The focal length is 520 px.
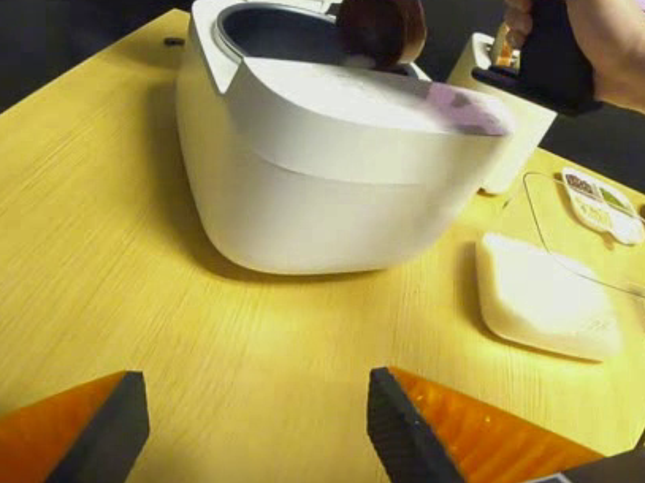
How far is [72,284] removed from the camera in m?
0.334

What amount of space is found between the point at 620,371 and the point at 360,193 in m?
0.394

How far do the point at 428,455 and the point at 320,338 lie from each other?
0.917 feet

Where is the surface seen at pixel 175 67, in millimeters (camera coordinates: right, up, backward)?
(-195, 261, -616)

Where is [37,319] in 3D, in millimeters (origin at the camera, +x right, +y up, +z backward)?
(-188, -68, -302)

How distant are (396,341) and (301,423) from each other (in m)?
0.122

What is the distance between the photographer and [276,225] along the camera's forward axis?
0.355 metres

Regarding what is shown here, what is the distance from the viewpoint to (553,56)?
0.263 metres

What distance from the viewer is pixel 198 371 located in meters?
0.328

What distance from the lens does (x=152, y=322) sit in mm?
342

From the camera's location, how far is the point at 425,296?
0.465 m

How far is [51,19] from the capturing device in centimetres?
73.5

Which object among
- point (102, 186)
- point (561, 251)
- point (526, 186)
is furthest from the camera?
point (526, 186)

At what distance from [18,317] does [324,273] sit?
0.241 meters

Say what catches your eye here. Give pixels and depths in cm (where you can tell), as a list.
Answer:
- white rice cooker (324, 165): 31.6 cm
- pale wooden table (59, 268): 33.9 cm
- dark brown wooden spoon (384, 15)

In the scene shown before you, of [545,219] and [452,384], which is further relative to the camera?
[545,219]

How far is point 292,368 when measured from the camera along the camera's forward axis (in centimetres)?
35.8

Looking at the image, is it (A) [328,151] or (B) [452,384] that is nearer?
(A) [328,151]
